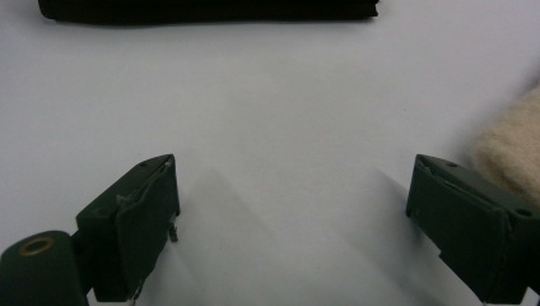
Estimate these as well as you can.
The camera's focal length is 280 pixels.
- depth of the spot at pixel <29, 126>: 12 centimetres
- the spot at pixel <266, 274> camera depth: 9 centimetres
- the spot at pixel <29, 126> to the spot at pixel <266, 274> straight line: 12 centimetres
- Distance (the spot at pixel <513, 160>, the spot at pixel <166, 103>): 14 centimetres
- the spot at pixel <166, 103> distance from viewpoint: 13 centimetres
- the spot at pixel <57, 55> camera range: 14 centimetres
